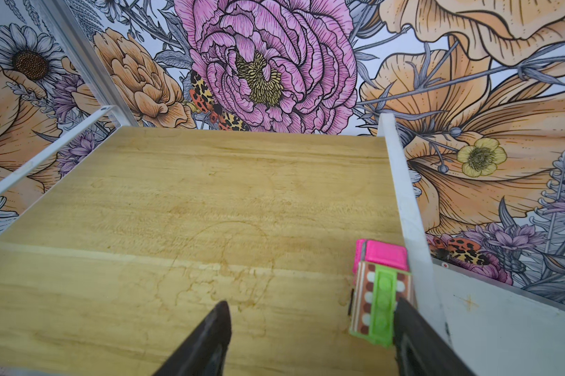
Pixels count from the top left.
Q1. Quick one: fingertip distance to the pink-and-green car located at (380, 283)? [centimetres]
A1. Close to 3.3 cm.

